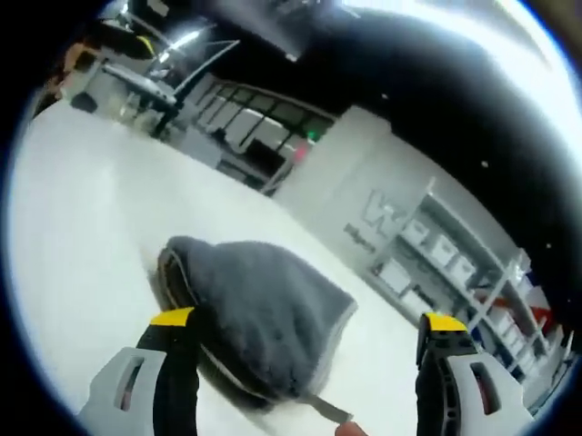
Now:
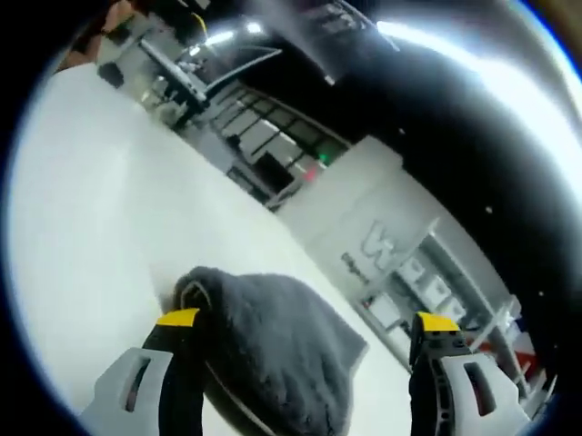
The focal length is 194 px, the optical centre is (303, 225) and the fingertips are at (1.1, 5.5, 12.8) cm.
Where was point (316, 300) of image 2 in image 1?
[296, 262]
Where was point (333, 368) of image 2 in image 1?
[307, 321]
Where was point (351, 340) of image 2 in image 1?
[334, 297]
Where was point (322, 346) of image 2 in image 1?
[296, 301]
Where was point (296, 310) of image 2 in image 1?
[271, 270]
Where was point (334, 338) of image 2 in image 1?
[314, 295]
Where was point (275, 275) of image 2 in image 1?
[254, 242]
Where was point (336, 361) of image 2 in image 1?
[312, 316]
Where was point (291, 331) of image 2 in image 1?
[261, 288]
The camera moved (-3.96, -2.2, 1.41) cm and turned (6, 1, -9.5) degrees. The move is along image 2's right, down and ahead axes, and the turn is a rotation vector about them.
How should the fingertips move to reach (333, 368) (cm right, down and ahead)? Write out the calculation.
Same point in image 1: (307, 321)
Lens distortion: too large to triangulate
Depth by eye ≈ 13.1 cm
Right of the camera ≈ 2.6 cm
Down from the camera ≈ 12.3 cm
From the fingertips = (right, down, depth) - fingertips = (2.6, 12.3, 13.1) - (1.1, 5.5, 12.8) = (1.5, 6.8, 0.3) cm
If I closed now, would that point be between the fingertips? no
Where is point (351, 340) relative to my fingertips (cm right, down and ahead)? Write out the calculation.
Same point in image 1: (334, 297)
Lens distortion: too large to triangulate
Depth by eye ≈ 19.6 cm
Right of the camera ≈ 5.6 cm
Down from the camera ≈ 13.6 cm
From the fingertips = (right, down, depth) - fingertips = (5.6, 13.6, 19.6) - (1.1, 5.5, 12.8) = (4.5, 8.1, 6.8) cm
If I closed now, would that point be between the fingertips? no
